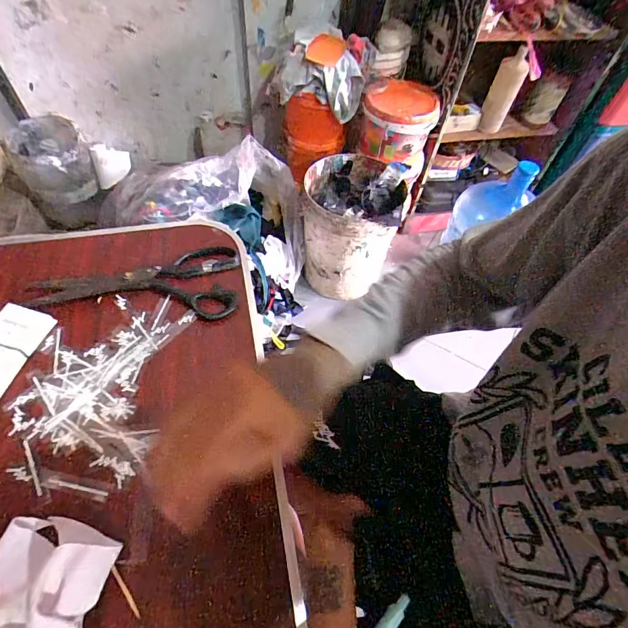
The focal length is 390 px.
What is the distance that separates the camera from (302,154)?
1.20 m

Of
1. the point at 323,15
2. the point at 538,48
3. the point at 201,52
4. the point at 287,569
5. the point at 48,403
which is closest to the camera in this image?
the point at 287,569

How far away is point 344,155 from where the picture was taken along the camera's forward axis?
113.2cm

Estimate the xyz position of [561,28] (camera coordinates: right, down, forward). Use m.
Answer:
(0.623, -0.718, 0.972)

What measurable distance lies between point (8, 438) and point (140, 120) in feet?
3.99

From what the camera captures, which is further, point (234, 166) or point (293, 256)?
point (293, 256)

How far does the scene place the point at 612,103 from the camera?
1.10 metres

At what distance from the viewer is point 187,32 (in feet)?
3.60

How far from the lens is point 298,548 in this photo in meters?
0.34

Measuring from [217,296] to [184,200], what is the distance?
672 millimetres

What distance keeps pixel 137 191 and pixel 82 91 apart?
1.158 feet

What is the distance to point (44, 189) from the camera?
1165 millimetres

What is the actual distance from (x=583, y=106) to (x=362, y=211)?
2.534 ft

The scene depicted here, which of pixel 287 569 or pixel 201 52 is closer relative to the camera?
pixel 287 569

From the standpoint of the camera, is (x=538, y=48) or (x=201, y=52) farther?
(x=201, y=52)

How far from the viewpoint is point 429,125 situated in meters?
1.07

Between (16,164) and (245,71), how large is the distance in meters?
0.72

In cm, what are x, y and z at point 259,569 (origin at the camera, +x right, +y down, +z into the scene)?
(-4.7, 21.7, 32.8)

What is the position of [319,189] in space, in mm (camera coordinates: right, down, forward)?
(15, -364, 1126)

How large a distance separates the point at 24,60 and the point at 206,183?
609 millimetres

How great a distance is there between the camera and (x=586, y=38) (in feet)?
3.30

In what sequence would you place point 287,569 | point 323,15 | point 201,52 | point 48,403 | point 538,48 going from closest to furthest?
point 287,569, point 48,403, point 538,48, point 201,52, point 323,15

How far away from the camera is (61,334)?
43.0cm
